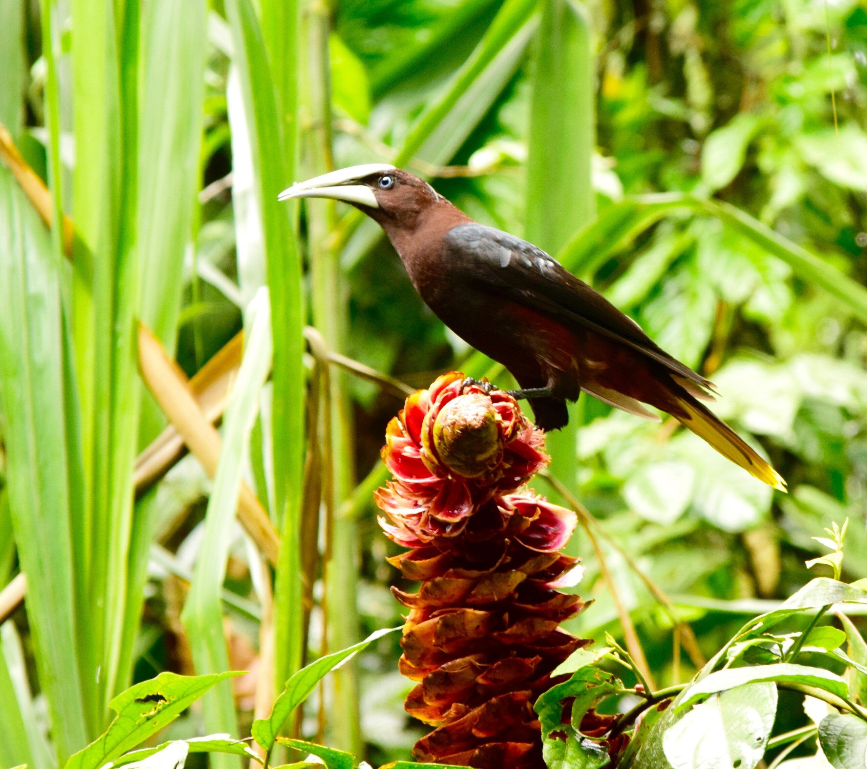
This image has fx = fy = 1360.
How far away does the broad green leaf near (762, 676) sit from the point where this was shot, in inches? 30.1 in.
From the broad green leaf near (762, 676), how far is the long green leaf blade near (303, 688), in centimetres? 27.1 cm.
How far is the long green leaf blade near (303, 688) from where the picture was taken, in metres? 0.826 m.
